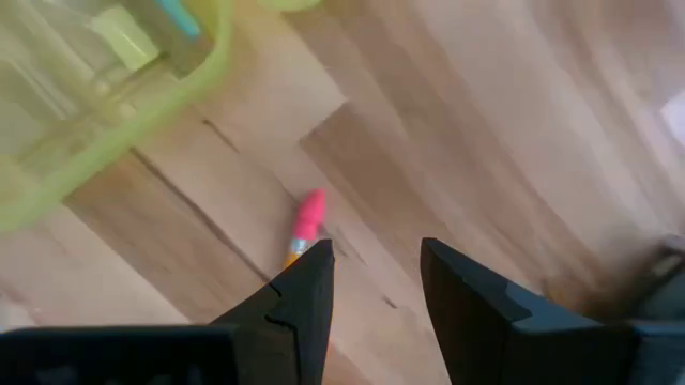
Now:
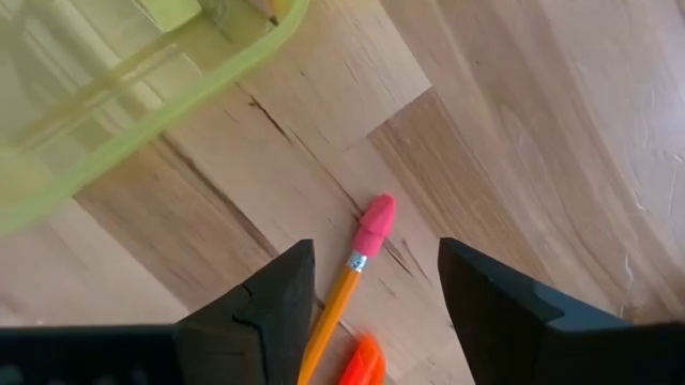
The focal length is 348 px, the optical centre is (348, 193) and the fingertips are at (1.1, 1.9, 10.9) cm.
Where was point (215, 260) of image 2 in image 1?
[184, 253]
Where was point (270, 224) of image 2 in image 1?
[225, 219]
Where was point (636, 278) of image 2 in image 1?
[548, 255]
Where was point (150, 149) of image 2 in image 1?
[124, 161]
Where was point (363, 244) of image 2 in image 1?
[300, 231]
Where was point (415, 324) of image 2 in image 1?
[358, 300]
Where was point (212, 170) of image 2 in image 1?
[175, 177]
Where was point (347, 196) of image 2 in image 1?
[287, 193]
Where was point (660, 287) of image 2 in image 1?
[570, 261]
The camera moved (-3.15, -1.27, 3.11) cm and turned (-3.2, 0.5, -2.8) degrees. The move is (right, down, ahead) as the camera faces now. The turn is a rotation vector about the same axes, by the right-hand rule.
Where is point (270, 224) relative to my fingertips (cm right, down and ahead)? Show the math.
Same point in image 1: (225, 219)
Lens distortion: small
Without the rotation = (225, 219) rotated by (3.2, -0.5, 2.8) degrees = (221, 193)
Parallax in x = 221 - 270 = -49 px
Pixels from centre = 221 - 348 = -127 px
Depth = (focal length × move right - pixels from centre × move ahead) / parallax = (348 × (-3.15) - (-127) × 3.11) / (-49) = (-1096.2 - (-394.97)) / (-49) = -701.23 / (-49) = 14.3 cm
Right of the camera = (x - centre x) × depth / focal length = (270 - 348) × 14.3 / 348 = -3.2 cm
Down from the camera = (y - centre y) × depth / focal length = (224 - 193) × 14.3 / 348 = 1.3 cm
Offset = (right, down, depth) - fingertips = (-3.2, 1.3, 14.3) - (1.1, 1.9, 10.9) = (-4.3, -0.6, 3.4) cm
Between the fingers? no
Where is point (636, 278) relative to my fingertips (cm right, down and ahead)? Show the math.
Same point in image 1: (548, 255)
Lens distortion: small
Without the rotation = (548, 255) rotated by (3.2, -0.5, 2.8) degrees = (539, 244)
Parallax in x = 539 - 636 = -97 px
Pixels from centre = 539 - 348 = 191 px
Depth = (focal length × move right - pixels from centre × move ahead) / parallax = (348 × (-3.15) - 191 × 3.11) / (-97) = (-1096.2 - 594.01) / (-97) = -1690.21 / (-97) = 17.4 cm
Right of the camera ≈ 14.6 cm
Down from the camera ≈ 4.3 cm
Offset = (right, down, depth) - fingertips = (14.6, 4.3, 17.4) - (1.1, 1.9, 10.9) = (13.5, 2.4, 6.5) cm
Between the fingers? no
